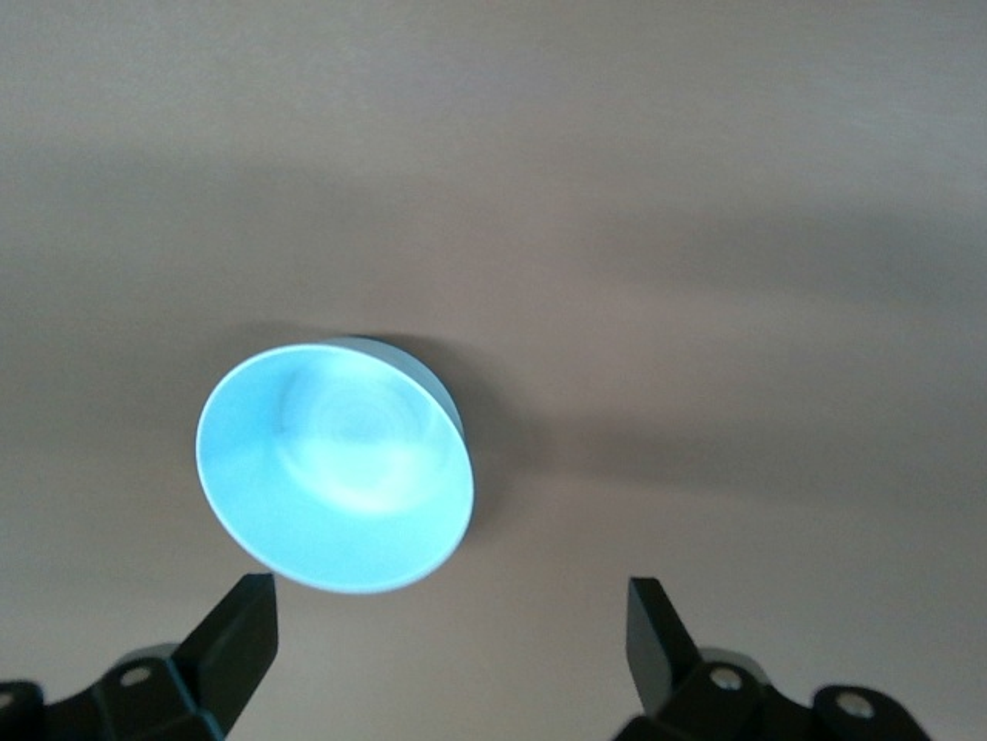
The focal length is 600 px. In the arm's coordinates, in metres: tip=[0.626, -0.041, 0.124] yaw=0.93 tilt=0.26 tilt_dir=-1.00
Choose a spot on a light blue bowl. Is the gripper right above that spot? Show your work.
Light blue bowl: pixel (330, 448)
Spot straight below the gripper: (495, 410)
Offset right in the picture ≈ -0.081 m
Offset up in the picture ≈ -0.022 m
Picture right, in the arm's axes = (cos(yaw), sin(yaw)) = (cos(0.93), sin(0.93)) = (0.598, 0.802)
Picture up, in the arm's axes = (-sin(yaw), cos(yaw)) = (-0.802, 0.598)
Move = offset right × picture right + offset up × picture up = -0.081 × (0.598, 0.802) + (-0.022) × (-0.802, 0.598) = (-0.031, -0.078) m
Target = tip + move = (0.626, -0.041) + (-0.031, -0.078) = (0.595, -0.119) m
Length of the move = √((-0.031)² + (-0.078)²) = 0.084 m
Lined up (within 0.02 m)? 0.084 ≥ 0.02, so no
